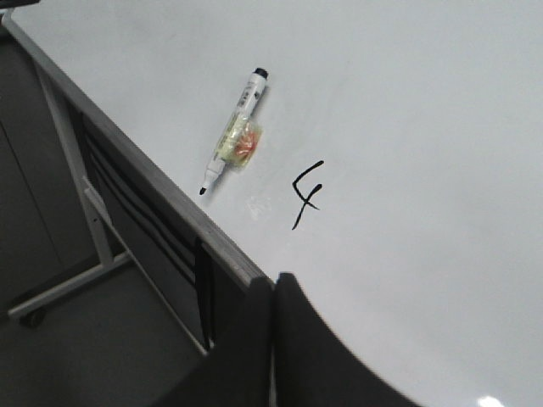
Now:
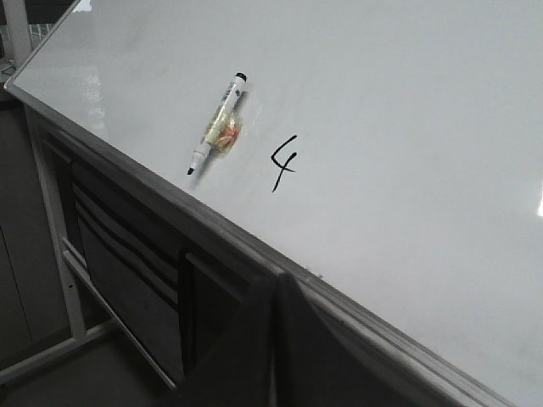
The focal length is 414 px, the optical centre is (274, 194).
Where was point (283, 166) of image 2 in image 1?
[306, 199]
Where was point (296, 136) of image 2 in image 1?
[323, 161]
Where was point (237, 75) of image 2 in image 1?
[257, 71]
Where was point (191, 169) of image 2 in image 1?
[203, 188]
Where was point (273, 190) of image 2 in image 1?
[293, 228]
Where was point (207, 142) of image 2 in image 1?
[221, 158]
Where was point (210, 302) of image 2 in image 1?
[227, 294]
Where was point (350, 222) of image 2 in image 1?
[380, 291]
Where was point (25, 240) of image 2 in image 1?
[46, 178]
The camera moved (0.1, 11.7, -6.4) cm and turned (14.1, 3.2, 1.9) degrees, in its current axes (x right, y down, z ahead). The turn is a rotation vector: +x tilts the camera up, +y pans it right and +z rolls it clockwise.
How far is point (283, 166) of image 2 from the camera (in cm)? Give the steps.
In image 1: (306, 199)
Lens distortion: small
Without the rotation = (306, 199) rotated by (-14.1, -3.2, -1.9) degrees = (285, 302)
Shift in y = 302 - 166 = 136 px
Pixels from centre = 302 - 194 = 108 px
Depth = (focal length * move down - pixels from centre * move ahead) / shift = (414 * 11.7 - 108 * (-6.4)) / 136 = (4843.8 - (-691.2)) / 136 = 5535 / 136 = 40.7 cm
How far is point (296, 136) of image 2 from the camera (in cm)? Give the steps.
In image 1: (323, 161)
Lens distortion: small
Without the rotation = (323, 161) rotated by (-14.1, -3.2, -1.9) degrees = (301, 262)
Shift in y = 262 - 136 = 126 px
Pixels from centre = 262 - 194 = 68 px
Depth = (focal length * move down - pixels from centre * move ahead) / shift = (414 * 11.7 - 68 * (-6.4)) / 126 = (4843.8 - (-435.2)) / 126 = 5279 / 126 = 41.9 cm
